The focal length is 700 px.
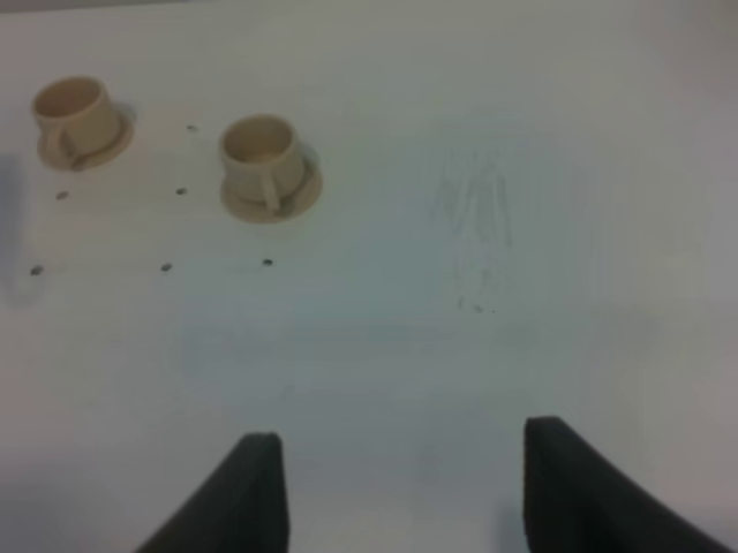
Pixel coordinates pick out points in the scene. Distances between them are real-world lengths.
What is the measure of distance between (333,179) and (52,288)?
186 millimetres

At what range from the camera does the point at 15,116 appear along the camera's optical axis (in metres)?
0.529

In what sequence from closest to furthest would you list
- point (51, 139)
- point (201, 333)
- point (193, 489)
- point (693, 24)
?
point (193, 489) → point (201, 333) → point (51, 139) → point (693, 24)

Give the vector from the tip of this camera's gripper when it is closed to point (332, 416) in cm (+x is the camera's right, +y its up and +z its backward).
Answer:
(-2.2, -4.1, -23.9)

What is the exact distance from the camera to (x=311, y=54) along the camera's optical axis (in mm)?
557

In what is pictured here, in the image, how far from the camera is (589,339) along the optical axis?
379 millimetres

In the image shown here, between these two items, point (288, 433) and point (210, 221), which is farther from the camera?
point (210, 221)

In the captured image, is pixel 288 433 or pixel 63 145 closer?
pixel 288 433

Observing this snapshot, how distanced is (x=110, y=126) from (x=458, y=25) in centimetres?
28.0

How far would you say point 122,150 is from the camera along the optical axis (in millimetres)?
498

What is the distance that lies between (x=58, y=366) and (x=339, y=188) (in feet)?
0.655

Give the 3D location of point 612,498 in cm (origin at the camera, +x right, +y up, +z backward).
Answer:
(3.0, -2.7, -8.8)

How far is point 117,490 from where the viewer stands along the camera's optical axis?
13.46 inches

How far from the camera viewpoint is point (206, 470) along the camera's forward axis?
34.5 centimetres

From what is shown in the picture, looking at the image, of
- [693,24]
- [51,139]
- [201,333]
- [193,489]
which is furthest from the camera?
[693,24]

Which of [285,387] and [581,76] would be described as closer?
[285,387]

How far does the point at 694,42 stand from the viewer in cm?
53.9

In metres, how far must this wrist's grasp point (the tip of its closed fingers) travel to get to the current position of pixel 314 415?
0.245

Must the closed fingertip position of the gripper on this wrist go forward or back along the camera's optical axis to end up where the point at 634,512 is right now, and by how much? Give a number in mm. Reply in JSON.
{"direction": "back", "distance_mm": 35}

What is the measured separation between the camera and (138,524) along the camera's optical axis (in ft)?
1.085

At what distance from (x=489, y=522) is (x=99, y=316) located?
244 mm

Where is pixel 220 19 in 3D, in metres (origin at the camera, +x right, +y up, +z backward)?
(-0.127, 0.218, -0.595)

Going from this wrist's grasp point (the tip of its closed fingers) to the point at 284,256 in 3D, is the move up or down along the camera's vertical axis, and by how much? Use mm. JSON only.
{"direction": "up", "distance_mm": 43}

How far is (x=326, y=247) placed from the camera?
1.415 feet

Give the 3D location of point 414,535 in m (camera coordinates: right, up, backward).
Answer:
(0.019, -0.117, -0.320)

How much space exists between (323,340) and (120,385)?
11.0cm

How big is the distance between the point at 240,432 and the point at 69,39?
0.405 meters
